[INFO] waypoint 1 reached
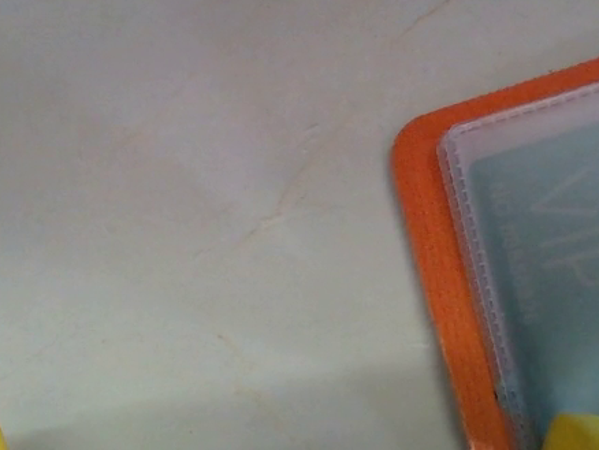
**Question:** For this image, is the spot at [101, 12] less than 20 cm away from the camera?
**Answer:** Yes.

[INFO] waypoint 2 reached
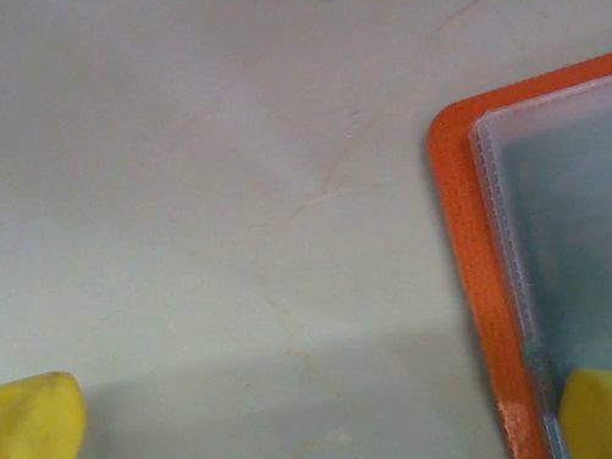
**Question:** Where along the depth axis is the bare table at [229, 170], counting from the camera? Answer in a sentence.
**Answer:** That's 9.9 cm.

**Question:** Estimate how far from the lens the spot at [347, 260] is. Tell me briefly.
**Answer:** Maybe 9.9 cm.

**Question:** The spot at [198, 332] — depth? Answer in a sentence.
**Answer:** It's 10.4 cm away.

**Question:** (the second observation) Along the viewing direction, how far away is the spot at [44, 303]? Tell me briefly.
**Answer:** 10.8 cm.

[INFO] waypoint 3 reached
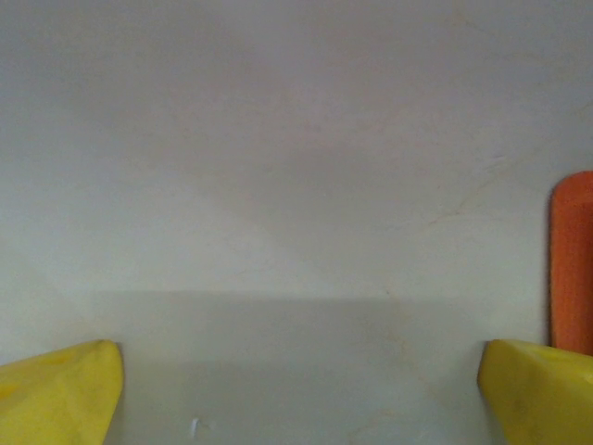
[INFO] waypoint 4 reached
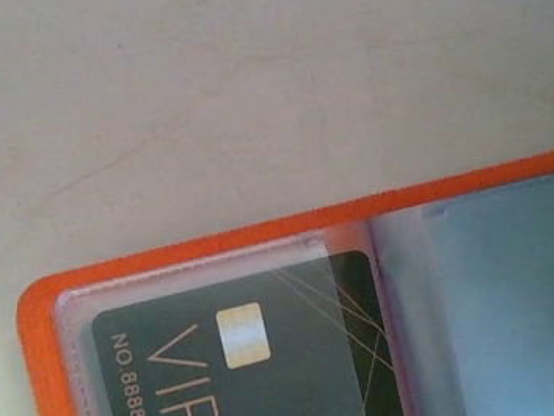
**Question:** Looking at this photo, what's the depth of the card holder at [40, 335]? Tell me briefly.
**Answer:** Approximately 12.0 cm.

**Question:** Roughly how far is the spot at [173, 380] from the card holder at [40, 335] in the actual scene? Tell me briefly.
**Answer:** Roughly 2.8 cm in a straight line.

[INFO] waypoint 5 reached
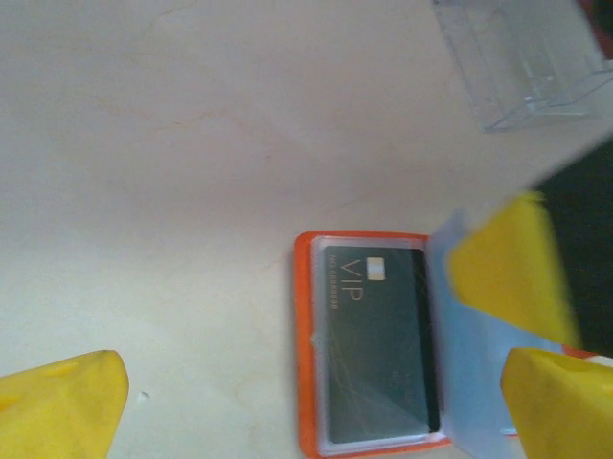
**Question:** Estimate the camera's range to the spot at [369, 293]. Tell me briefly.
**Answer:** 18.3 cm from the camera.

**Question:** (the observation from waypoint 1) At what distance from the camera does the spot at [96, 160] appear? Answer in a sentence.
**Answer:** Its depth is about 10.0 cm.

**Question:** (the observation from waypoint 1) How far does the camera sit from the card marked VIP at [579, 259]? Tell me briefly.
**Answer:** 9.6 cm or so.

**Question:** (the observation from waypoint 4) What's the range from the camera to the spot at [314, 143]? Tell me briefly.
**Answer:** 13.7 cm or so.

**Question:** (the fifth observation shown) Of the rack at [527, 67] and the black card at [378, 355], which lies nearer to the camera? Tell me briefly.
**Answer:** Going with the black card.

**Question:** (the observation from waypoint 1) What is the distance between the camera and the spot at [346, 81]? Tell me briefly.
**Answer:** Roughly 9.7 cm from the viewpoint.

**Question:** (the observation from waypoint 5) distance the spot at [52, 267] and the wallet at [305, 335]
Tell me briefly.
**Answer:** About 12.0 cm.

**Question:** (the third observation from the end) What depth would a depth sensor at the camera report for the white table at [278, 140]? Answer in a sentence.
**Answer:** I'd estimate 8.8 cm.

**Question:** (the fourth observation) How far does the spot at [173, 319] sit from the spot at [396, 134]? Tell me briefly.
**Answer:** Approximately 6.4 cm.

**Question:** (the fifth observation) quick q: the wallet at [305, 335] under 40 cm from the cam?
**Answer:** Yes.

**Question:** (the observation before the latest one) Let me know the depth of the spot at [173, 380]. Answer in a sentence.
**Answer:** It's roughly 11.6 cm from the lens.

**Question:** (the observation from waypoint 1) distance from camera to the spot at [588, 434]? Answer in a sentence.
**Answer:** I'd say 8.3 cm.

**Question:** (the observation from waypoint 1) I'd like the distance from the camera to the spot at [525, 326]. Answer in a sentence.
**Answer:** It's 9.8 cm away.

